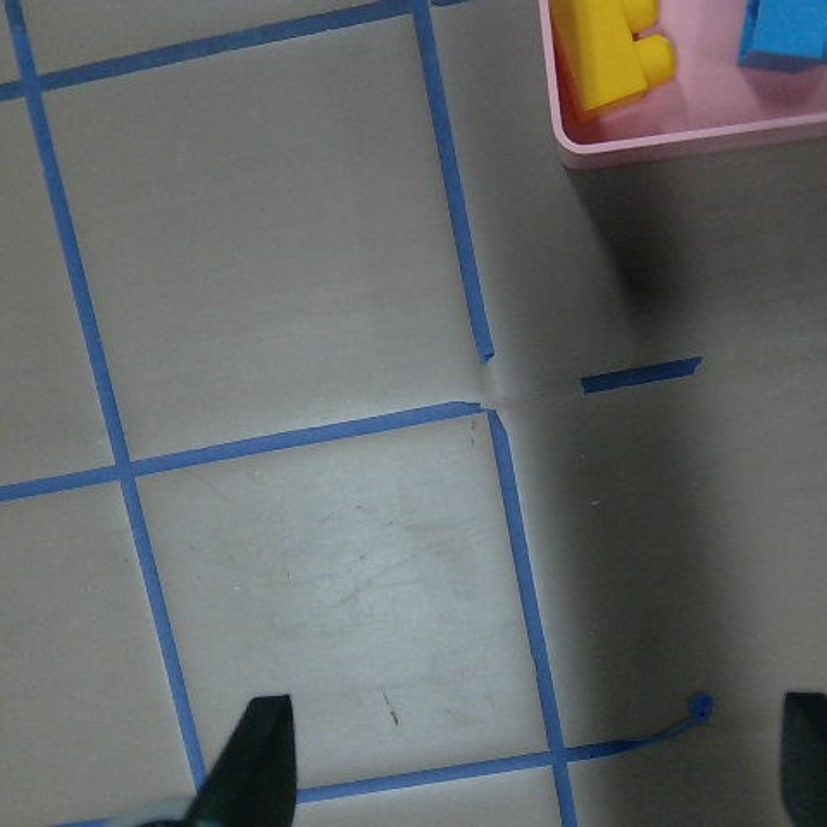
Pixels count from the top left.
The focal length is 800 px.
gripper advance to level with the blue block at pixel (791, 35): 30 cm.
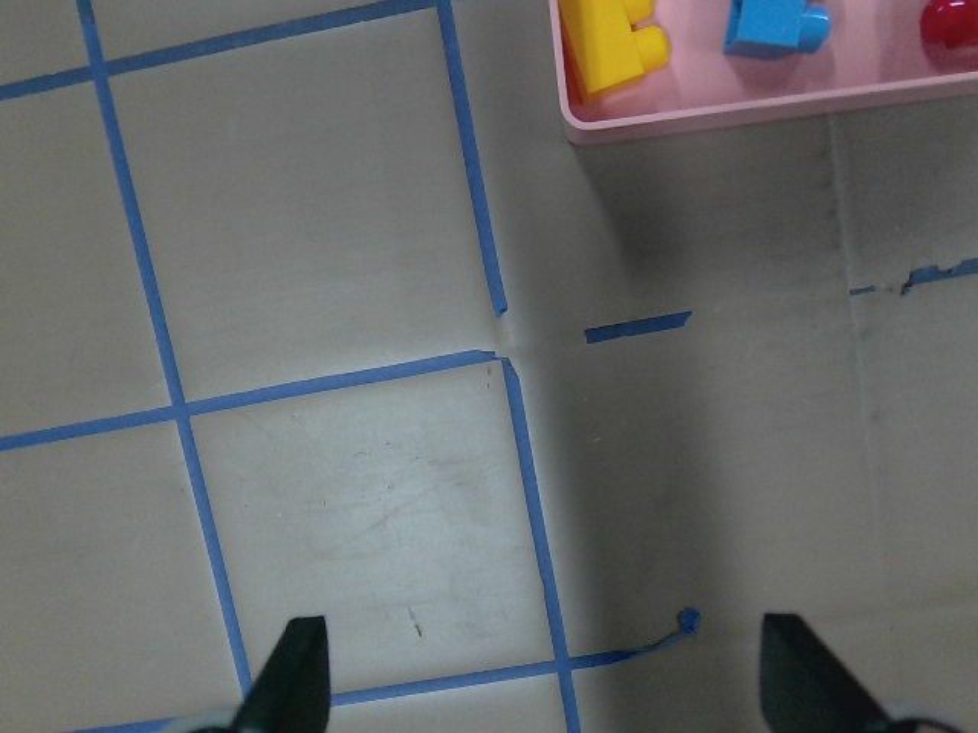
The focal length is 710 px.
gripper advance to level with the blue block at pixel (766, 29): 30 cm.
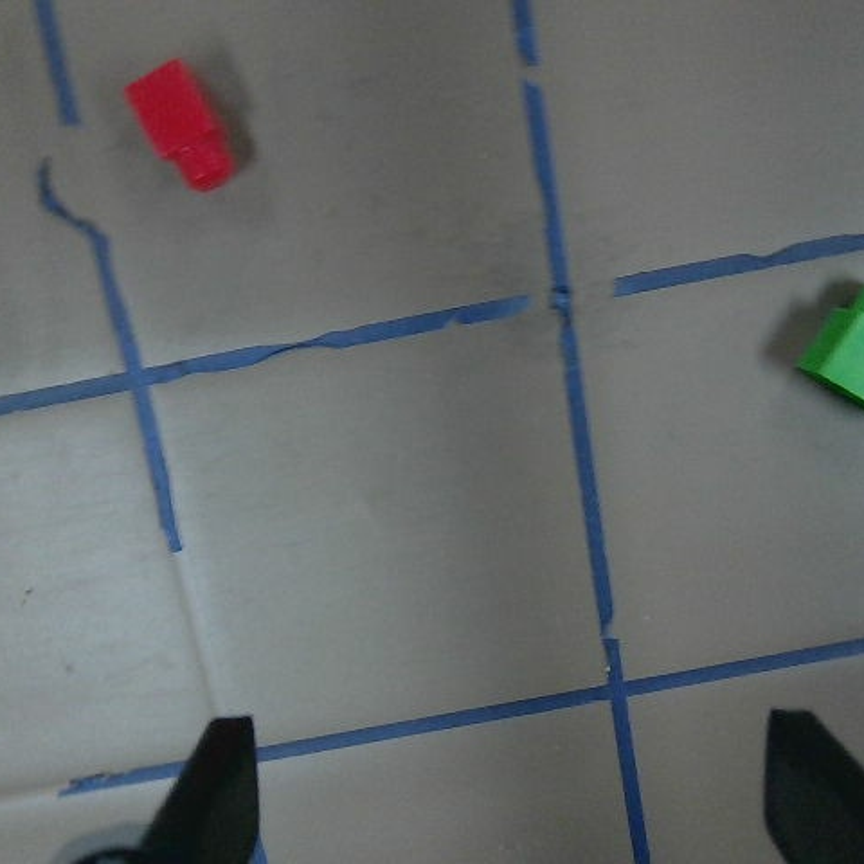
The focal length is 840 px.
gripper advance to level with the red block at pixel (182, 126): 27 cm.
